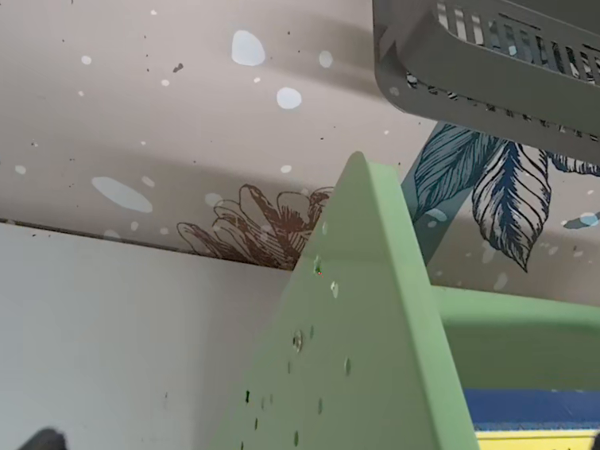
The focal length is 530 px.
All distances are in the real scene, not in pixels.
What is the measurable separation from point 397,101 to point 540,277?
0.50 m

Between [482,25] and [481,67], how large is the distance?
0.11m

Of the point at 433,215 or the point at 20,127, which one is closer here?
the point at 20,127

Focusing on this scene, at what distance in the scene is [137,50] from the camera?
1.456 ft

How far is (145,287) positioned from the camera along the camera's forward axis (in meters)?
0.56

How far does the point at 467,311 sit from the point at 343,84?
25.5 centimetres

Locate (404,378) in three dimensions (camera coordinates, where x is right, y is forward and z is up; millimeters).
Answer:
(31, 163, -41)

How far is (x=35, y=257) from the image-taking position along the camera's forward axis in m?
0.54

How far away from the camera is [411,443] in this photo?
157 mm

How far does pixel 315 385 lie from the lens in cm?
22.8

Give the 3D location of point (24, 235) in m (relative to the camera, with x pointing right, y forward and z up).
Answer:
(-0.270, 0.549, -0.006)

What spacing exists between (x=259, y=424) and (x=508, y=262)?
493 millimetres

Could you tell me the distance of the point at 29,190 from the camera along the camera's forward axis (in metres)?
0.55

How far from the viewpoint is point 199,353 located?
0.54m

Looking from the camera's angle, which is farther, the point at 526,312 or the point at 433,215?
the point at 433,215

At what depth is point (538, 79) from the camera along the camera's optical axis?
27.4 centimetres

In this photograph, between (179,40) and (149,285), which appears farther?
(149,285)

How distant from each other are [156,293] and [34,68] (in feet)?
0.76

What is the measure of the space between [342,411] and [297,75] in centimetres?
33.1

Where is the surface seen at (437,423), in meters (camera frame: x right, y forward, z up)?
(0.037, 0.148, -0.048)

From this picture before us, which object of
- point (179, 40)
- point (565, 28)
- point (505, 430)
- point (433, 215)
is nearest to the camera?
point (505, 430)

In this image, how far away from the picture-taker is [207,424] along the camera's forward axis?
50.4 centimetres

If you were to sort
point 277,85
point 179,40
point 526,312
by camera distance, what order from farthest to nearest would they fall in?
point 277,85, point 179,40, point 526,312
